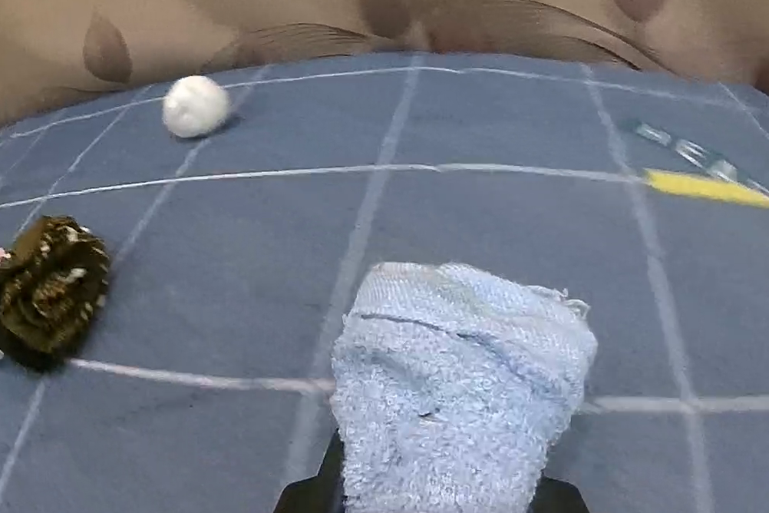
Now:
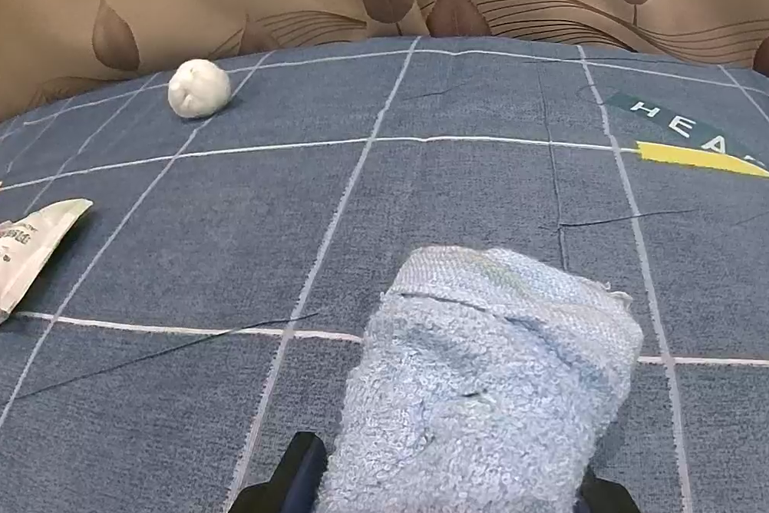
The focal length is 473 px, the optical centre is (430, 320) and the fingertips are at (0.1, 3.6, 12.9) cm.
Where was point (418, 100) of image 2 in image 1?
[426, 124]
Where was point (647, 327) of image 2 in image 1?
[663, 365]
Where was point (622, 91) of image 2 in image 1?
[630, 115]
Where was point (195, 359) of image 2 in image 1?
[212, 408]
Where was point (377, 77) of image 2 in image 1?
[381, 96]
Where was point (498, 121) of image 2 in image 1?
[508, 147]
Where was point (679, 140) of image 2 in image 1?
[687, 167]
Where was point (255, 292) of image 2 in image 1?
[269, 335]
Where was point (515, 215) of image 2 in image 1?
[533, 252]
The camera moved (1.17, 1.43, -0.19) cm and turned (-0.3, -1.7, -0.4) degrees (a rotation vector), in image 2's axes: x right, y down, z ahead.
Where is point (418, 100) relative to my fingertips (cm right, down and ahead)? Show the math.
Match in image 1: (426, 124)
Lens distortion: large, but it mostly cancels out here
With the camera's turn undone = (426, 124) rotated by (0.3, 1.7, 0.4) degrees = (441, 121)
Disparity in x = 441 - 418 = 23 px
Pixels from centre = 441 - 430 = 11 px
Depth = (focal length * move right - pixels from centre * move ahead) / disparity = (473 * 1.17 - 11 * (-0.19)) / 23 = (553.41 - (-2.09)) / 23 = 555.5 / 23 = 24.2 cm
Right of the camera ~ -0.7 cm
Down from the camera ~ -12.2 cm
From the fingertips = (right, down, depth) - fingertips = (-0.7, -12.2, 24.2) - (0.1, 3.6, 12.9) = (-0.8, -15.8, 11.3) cm
Between the fingers? no
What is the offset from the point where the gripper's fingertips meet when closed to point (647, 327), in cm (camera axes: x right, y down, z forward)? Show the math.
Match in image 1: (663, 365)
Lens distortion: too large to triangulate
Depth by eye ~ 14.5 cm
Right of the camera ~ 7.2 cm
Down from the camera ~ 0.2 cm
From the fingertips = (right, down, depth) - fingertips = (7.2, 0.2, 14.5) - (0.1, 3.6, 12.9) = (7.1, -3.4, 1.6) cm
Between the fingers? no
